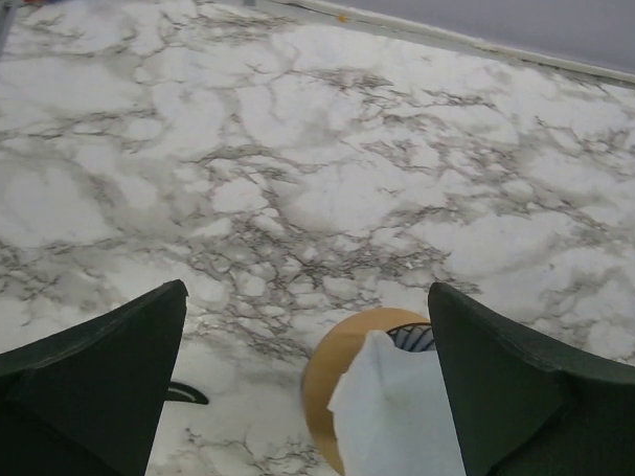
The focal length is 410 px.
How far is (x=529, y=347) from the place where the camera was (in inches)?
3.31

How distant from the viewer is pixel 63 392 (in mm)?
80

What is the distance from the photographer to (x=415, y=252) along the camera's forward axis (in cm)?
46.5

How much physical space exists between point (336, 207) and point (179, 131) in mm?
192

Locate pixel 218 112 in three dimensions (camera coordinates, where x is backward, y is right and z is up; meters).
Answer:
(-0.467, -0.113, 0.142)

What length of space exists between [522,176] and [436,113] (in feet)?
0.448

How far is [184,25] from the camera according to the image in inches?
19.28

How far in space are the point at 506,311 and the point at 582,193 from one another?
20.4 centimetres

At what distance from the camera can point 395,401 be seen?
0.884 ft

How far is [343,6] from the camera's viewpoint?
1.771 feet

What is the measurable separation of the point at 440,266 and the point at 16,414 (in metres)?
0.442

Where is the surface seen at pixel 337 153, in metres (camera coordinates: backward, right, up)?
(-0.480, 0.023, 0.099)

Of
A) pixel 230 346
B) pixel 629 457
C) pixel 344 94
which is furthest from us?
pixel 344 94

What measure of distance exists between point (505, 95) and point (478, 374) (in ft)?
1.791

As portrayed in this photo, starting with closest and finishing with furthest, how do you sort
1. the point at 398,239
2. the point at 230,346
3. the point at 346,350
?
the point at 346,350 → the point at 230,346 → the point at 398,239

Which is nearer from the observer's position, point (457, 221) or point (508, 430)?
point (508, 430)

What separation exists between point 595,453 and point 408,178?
0.445 metres

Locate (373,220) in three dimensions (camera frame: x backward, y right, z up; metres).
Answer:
(-0.466, 0.064, 0.020)

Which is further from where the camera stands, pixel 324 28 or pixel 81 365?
pixel 324 28

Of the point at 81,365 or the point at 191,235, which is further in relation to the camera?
the point at 191,235

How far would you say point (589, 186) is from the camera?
1.750ft

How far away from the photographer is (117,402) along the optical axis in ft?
0.329

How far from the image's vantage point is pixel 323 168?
47.2cm
